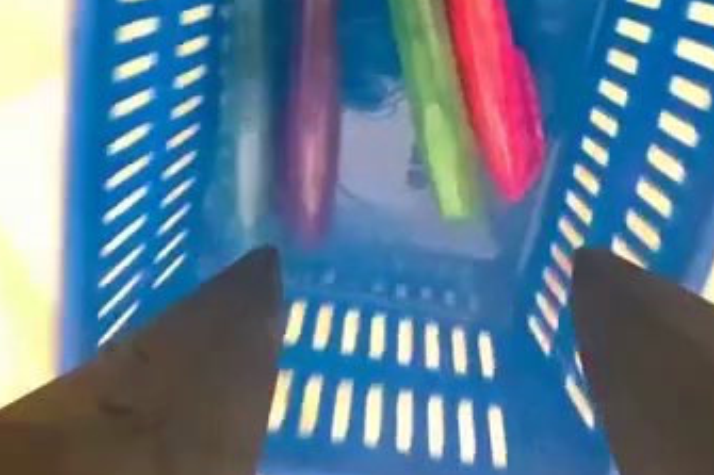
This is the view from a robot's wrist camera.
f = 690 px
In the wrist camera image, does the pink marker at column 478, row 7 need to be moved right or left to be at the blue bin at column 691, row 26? Right.
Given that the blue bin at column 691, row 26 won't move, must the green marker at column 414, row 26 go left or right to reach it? Right.
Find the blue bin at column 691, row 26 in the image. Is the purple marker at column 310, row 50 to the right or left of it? Left.
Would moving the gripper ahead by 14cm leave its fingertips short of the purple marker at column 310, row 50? No.
